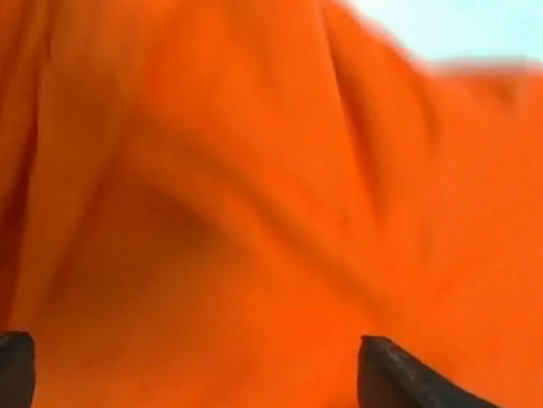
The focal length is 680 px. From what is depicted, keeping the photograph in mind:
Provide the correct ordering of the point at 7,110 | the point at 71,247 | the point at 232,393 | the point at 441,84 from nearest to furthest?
the point at 7,110
the point at 71,247
the point at 441,84
the point at 232,393

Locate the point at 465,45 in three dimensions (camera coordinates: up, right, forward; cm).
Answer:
(4.8, 5.9, 21.7)

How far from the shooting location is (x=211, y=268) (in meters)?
0.218

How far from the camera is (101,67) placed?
175 millimetres

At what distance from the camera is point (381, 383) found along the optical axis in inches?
4.94

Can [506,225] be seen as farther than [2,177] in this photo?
Yes

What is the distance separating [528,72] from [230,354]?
13.6cm

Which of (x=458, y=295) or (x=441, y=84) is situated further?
(x=458, y=295)

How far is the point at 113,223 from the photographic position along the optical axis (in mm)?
199

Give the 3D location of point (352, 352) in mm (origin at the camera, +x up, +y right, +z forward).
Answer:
(-57, 31, 256)

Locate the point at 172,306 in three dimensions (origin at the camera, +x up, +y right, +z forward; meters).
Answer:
(-0.034, -0.033, 0.218)

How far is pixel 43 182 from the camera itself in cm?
18.4

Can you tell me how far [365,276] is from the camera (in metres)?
0.242

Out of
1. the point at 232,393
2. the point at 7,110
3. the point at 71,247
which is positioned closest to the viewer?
the point at 7,110

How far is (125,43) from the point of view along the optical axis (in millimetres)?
175

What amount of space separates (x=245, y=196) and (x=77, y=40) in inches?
2.70

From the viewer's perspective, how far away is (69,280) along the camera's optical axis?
20.2cm

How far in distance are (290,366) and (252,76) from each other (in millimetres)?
112

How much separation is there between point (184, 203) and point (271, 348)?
0.069 meters

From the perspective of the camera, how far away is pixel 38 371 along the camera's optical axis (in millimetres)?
211

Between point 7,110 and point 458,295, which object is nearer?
point 7,110

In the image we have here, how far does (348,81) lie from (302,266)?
0.208 ft

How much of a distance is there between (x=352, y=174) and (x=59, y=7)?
102 mm
